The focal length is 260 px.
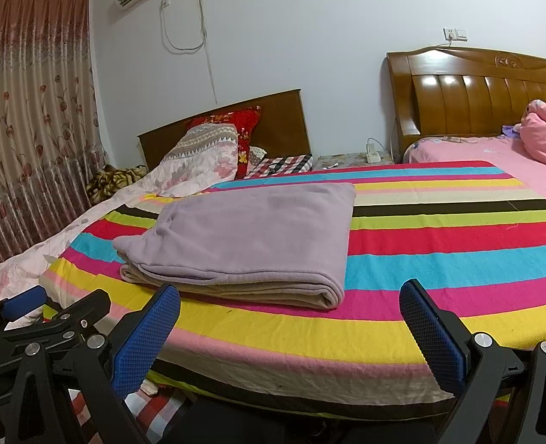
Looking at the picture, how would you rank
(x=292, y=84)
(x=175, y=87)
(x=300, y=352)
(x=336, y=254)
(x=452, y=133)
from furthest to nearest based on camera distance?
(x=175, y=87), (x=292, y=84), (x=452, y=133), (x=336, y=254), (x=300, y=352)

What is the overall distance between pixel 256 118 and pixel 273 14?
2.587 feet

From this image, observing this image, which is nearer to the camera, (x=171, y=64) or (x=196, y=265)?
(x=196, y=265)

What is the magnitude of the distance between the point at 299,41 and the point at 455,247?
172.6 cm

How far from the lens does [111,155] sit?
91.50 inches

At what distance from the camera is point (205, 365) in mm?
244

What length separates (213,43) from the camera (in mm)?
1626

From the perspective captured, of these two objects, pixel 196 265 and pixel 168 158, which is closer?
pixel 196 265

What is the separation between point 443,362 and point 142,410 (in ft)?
1.74

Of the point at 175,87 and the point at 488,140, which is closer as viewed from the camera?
the point at 488,140

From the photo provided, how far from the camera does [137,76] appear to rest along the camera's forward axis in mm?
1905

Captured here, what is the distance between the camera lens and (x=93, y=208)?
4.072ft

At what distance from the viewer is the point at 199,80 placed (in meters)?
1.78

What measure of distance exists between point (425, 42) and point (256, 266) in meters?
1.82

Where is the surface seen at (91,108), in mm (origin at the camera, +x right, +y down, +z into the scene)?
(-1792, -1068, 1956)

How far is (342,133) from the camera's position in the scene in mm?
1671

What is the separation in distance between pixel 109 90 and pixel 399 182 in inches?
107.76

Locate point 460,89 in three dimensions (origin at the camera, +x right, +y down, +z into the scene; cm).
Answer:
(111.8, -79.9, 115.5)

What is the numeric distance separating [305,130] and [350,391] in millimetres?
1711

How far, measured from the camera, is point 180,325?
0.844ft

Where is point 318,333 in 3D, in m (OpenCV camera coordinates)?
(0.038, 0.098, 0.216)

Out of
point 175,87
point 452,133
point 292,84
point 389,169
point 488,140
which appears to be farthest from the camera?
point 175,87

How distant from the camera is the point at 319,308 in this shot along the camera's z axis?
24.2 cm
